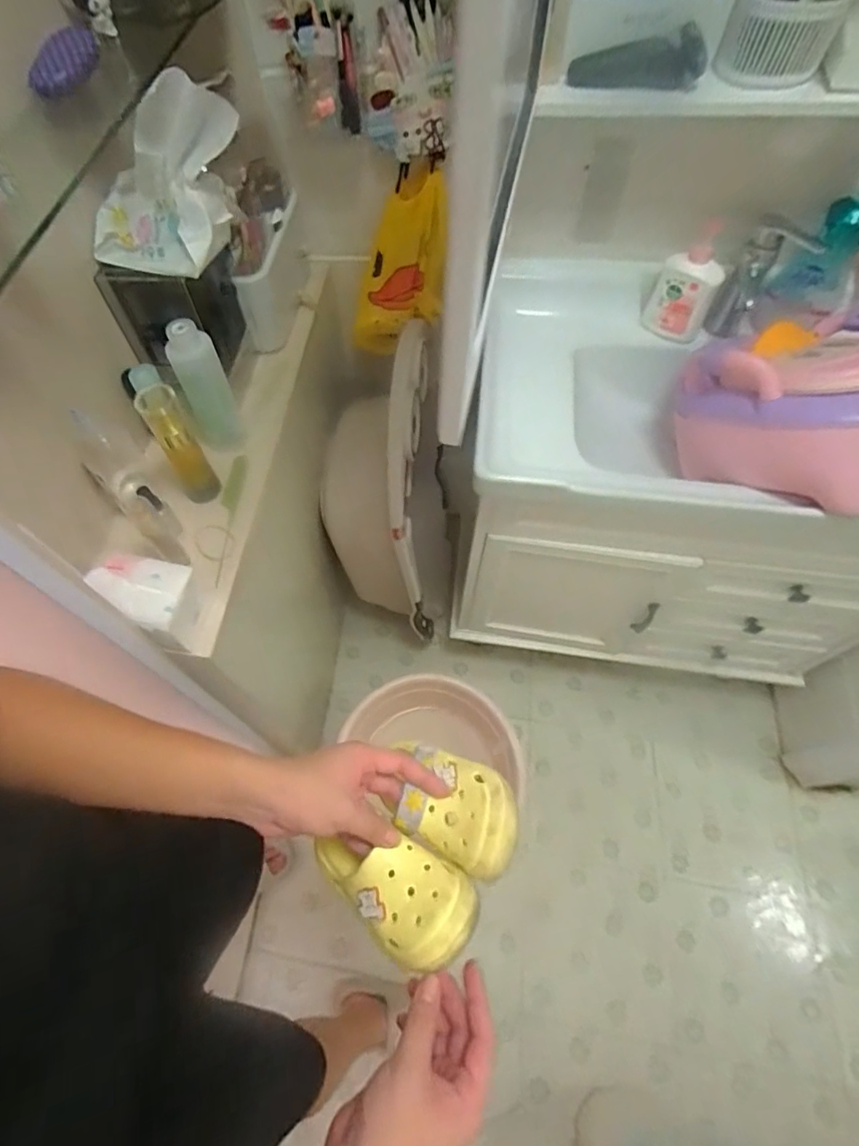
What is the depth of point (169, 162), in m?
0.587
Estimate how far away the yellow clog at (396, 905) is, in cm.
48.3
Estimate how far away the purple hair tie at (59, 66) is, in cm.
54.9
